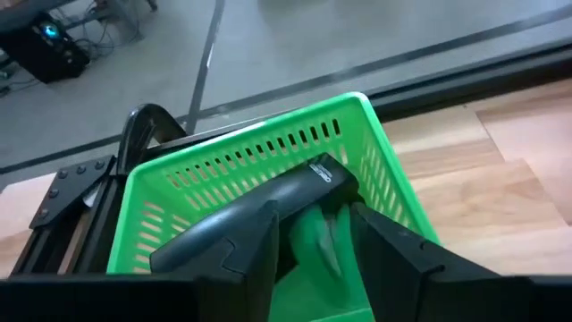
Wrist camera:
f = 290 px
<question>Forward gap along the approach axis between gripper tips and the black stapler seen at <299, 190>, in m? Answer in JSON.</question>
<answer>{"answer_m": 0.031}</answer>
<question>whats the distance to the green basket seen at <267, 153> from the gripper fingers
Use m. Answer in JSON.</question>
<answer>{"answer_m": 0.068}</answer>
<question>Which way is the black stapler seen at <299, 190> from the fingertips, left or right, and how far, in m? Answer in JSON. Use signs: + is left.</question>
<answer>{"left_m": 0.005}</answer>
